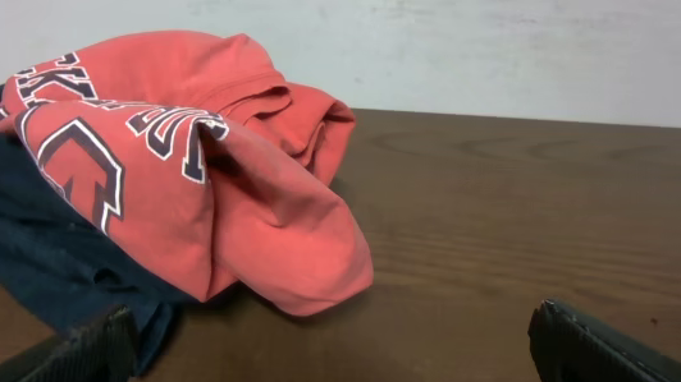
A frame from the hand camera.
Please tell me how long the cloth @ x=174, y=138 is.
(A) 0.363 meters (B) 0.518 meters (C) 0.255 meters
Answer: (C) 0.255 meters
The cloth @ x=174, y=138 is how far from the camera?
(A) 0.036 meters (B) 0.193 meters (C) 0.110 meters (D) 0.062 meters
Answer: (B) 0.193 meters
